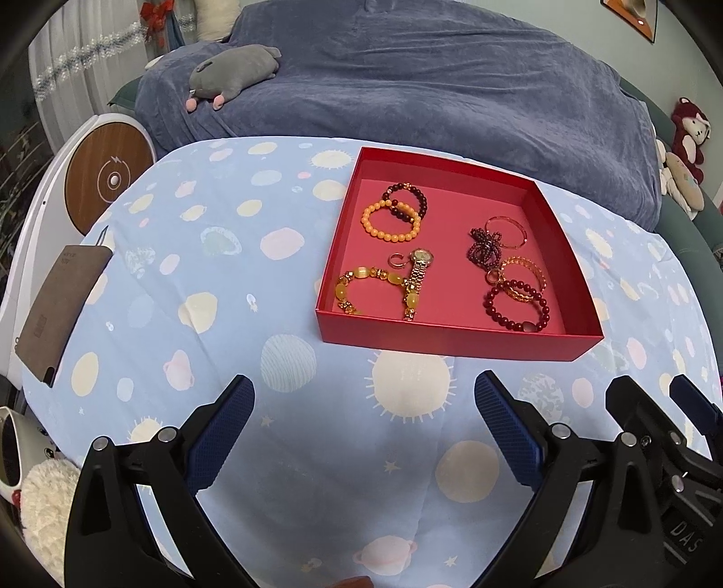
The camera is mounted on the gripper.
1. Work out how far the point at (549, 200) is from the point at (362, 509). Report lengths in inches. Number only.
19.5
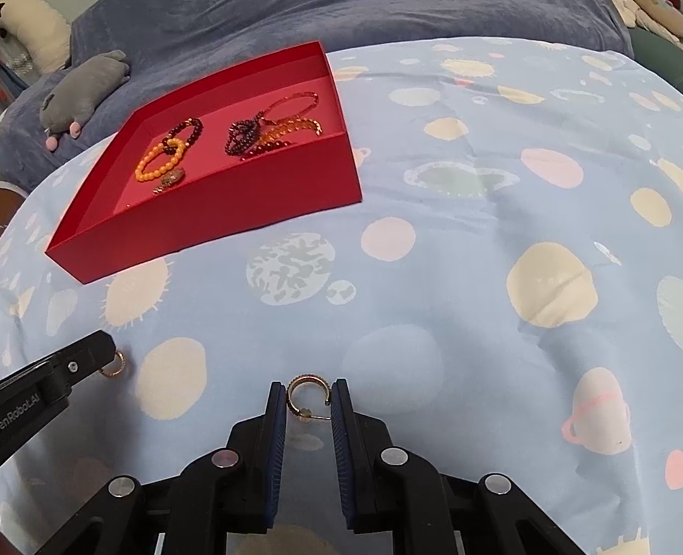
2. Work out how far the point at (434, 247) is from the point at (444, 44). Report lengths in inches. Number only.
14.9
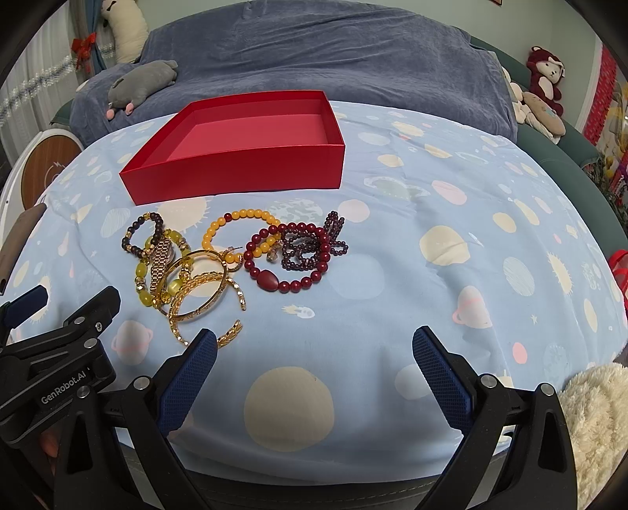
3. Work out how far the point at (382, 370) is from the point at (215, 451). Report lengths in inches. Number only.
4.5
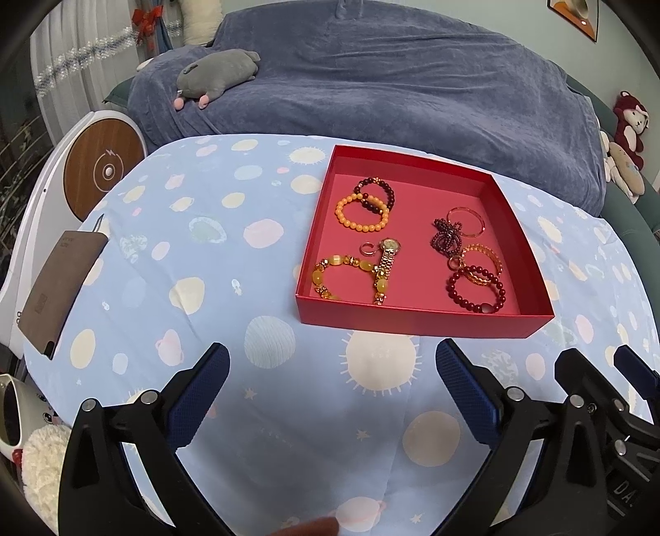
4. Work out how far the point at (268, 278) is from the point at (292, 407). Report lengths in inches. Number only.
5.0
